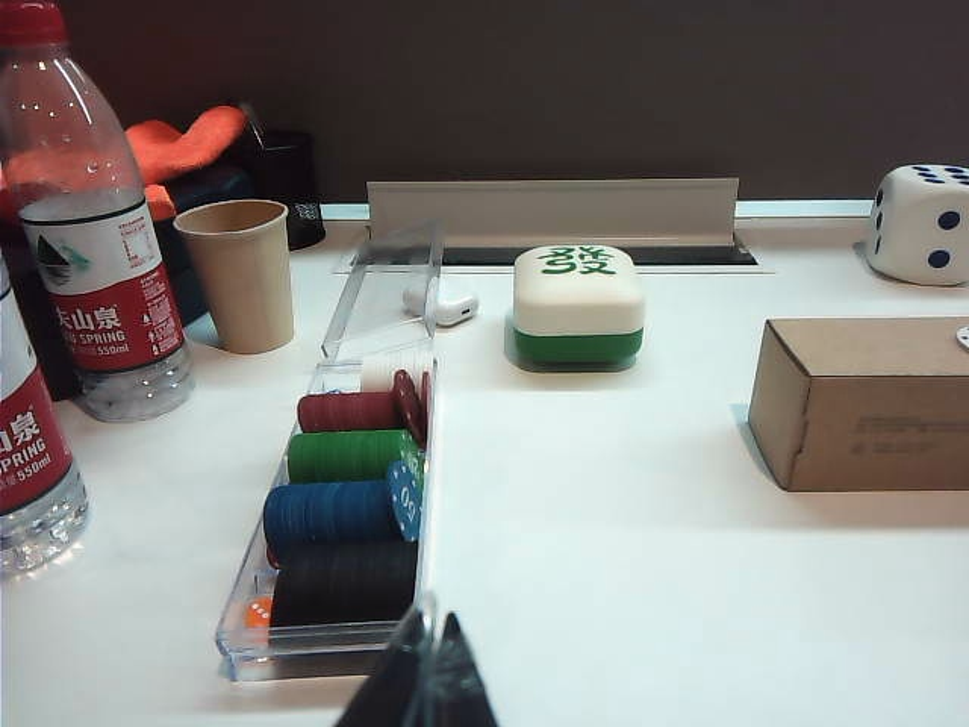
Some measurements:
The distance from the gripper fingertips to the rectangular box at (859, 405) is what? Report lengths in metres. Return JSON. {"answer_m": 0.295}
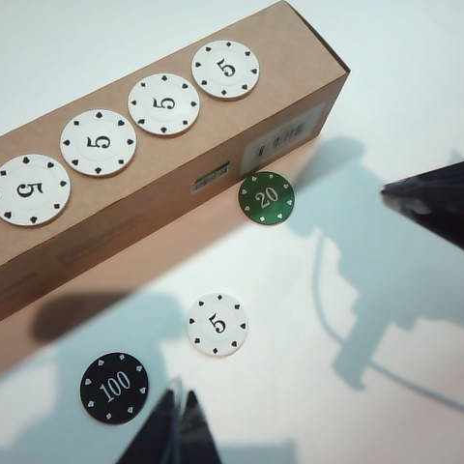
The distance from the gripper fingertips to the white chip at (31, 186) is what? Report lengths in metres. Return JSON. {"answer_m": 0.162}
